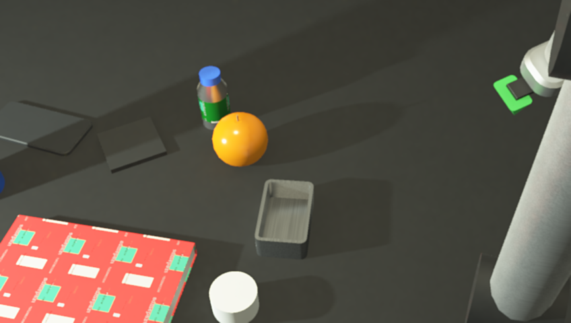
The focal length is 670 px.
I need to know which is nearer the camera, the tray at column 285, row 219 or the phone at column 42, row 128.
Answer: The tray sits closer.
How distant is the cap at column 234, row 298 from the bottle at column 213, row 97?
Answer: Looks like 320 millimeters.
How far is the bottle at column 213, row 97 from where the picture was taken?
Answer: 963 millimeters from the camera.
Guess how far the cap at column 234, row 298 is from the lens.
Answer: The camera is 768 millimeters from the cap at column 234, row 298.
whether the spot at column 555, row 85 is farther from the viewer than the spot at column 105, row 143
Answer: No
